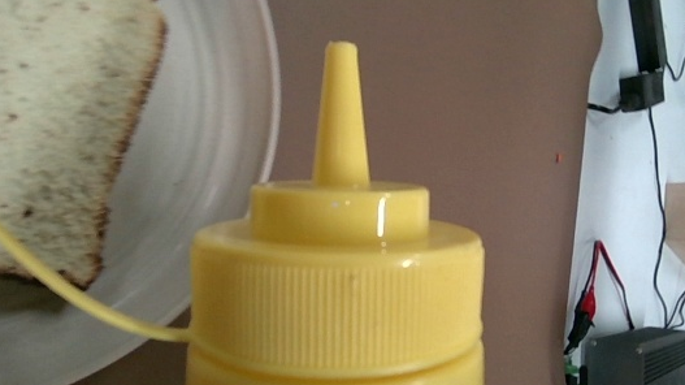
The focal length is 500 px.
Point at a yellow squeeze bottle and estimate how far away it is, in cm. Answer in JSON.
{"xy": [334, 372], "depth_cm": 7.9}
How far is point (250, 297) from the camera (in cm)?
8.0
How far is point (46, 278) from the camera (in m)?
0.14
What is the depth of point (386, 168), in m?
0.29
